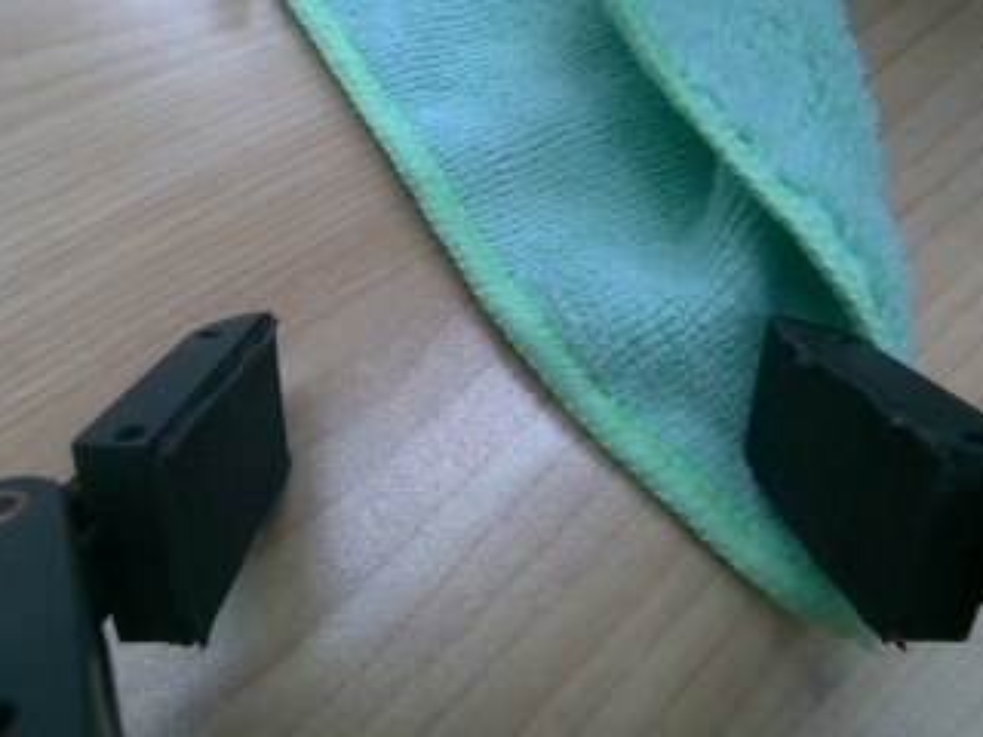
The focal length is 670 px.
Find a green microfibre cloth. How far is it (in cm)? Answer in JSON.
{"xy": [631, 145], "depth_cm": 11.7}
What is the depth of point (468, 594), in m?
0.096
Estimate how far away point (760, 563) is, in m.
0.097
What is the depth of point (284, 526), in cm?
9.9
